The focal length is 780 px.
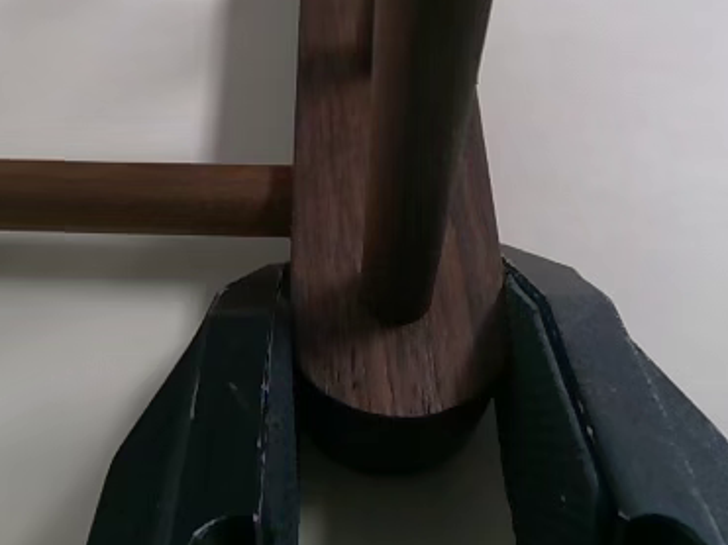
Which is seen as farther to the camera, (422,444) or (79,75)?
(79,75)

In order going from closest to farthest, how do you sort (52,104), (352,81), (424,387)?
1. (424,387)
2. (352,81)
3. (52,104)

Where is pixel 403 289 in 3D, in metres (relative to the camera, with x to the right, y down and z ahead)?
(0.004, 0.002, 0.078)

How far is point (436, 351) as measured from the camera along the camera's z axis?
81 millimetres

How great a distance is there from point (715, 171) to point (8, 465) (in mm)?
111

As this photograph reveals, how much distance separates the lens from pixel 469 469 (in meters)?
0.097

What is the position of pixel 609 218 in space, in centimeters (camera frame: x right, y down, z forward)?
(3.7, -0.8, 11.9)

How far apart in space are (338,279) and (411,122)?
1.18 inches

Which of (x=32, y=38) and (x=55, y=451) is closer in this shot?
(x=55, y=451)

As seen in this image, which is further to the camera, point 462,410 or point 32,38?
point 32,38

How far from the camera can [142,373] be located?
0.333 ft

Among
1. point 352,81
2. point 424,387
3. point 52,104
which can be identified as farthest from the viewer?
point 52,104

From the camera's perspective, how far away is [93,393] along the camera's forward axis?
100mm

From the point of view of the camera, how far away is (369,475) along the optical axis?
95 millimetres

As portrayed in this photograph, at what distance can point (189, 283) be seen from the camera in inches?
4.13

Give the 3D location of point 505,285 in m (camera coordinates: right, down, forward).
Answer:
(0.015, 0.001, 0.086)

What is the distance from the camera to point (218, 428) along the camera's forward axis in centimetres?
6.7

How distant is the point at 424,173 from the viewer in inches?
2.55

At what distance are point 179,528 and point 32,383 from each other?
0.158 feet

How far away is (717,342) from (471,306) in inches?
1.75

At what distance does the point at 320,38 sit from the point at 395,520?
0.063 metres

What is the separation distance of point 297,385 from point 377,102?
35 millimetres

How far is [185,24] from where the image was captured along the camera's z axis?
14.0cm
